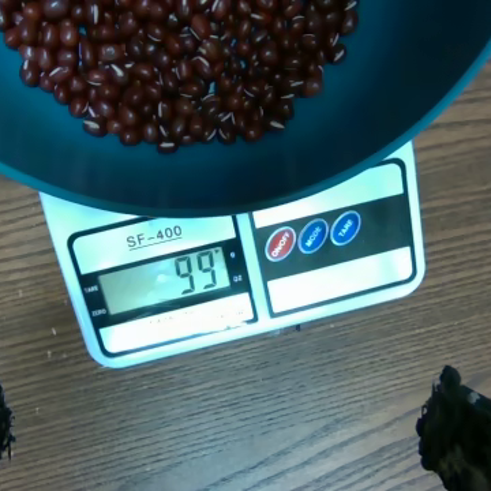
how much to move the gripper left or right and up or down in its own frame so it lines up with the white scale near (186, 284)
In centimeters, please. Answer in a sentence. The in-plane displacement from the gripper axis to the white scale near (186, 284) amounts to 1.6cm to the left and 2.4cm down.
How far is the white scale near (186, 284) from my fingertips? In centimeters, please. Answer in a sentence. Measured from the fingertips, the white scale is 9.4cm away.
